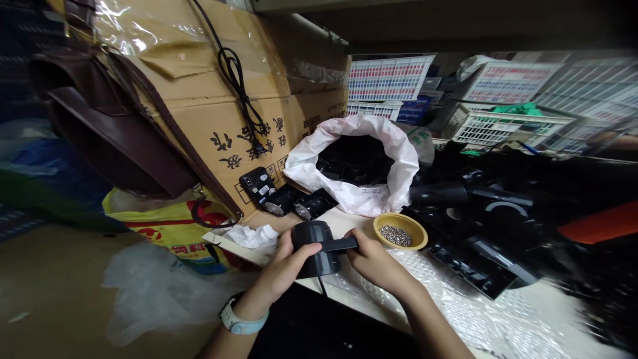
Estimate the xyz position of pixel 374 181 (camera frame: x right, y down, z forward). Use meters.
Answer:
(0.171, 0.014, 0.473)

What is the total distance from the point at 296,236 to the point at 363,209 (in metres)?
0.225

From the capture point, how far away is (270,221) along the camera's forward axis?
396 mm

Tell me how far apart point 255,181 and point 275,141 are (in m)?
0.144

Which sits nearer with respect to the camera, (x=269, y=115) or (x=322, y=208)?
(x=269, y=115)

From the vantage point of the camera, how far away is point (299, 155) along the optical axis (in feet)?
1.533

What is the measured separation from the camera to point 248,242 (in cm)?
33.4

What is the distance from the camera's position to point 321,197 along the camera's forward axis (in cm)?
45.7

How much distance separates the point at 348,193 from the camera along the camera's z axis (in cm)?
48.5

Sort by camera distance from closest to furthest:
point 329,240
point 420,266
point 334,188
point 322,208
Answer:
point 329,240 → point 420,266 → point 322,208 → point 334,188

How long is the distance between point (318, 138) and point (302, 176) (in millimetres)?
150

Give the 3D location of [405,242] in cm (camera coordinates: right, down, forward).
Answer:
(19.1, 18.7, 34.1)

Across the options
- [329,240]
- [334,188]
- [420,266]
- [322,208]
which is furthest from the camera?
[334,188]

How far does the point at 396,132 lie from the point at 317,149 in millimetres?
208

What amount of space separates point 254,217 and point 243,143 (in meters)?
0.244

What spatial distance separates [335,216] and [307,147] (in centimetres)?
26.7

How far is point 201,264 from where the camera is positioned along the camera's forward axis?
731 millimetres

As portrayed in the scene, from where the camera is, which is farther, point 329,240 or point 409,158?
point 409,158

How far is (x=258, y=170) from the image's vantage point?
37.3 cm

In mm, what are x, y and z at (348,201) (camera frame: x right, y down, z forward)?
(90, 93, 464)

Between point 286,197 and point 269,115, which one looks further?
point 286,197

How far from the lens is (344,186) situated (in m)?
0.490

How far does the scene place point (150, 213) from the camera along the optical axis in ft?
1.503
